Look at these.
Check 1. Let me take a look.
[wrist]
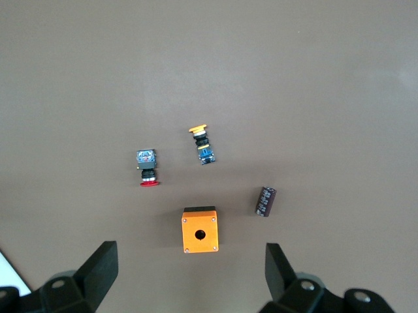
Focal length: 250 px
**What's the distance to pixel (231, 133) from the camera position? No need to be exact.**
~55 centimeters

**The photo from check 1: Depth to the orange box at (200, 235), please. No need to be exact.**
~52 centimeters

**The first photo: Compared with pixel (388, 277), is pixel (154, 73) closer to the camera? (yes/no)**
yes

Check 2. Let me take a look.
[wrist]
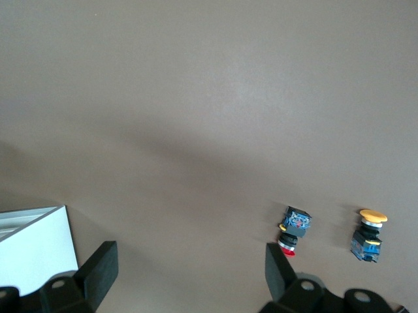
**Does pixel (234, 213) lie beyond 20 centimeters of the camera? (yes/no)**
yes

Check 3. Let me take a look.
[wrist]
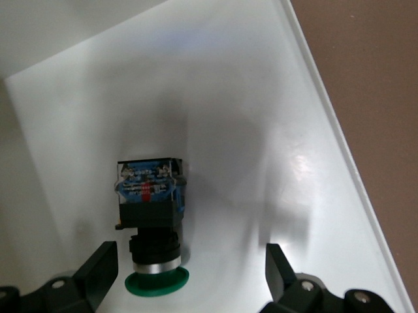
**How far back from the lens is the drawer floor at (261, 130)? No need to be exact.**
~17 centimeters

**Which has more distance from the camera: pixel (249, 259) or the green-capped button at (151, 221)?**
pixel (249, 259)

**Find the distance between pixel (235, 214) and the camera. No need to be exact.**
~17 centimeters

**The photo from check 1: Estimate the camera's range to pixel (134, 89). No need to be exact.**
~53 centimeters

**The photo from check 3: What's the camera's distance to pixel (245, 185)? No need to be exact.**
~17 centimeters

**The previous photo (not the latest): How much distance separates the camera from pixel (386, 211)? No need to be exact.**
~43 centimeters

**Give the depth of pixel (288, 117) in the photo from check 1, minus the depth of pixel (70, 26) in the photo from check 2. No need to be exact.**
14 centimeters

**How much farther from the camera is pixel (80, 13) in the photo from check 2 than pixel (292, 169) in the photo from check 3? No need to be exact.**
23 centimeters

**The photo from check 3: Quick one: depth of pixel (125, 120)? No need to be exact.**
~18 centimeters

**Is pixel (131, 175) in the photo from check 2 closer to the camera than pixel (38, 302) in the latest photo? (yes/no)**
no

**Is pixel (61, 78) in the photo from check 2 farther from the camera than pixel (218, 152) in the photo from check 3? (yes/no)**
yes

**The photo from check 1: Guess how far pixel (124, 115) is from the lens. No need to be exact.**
~54 centimeters

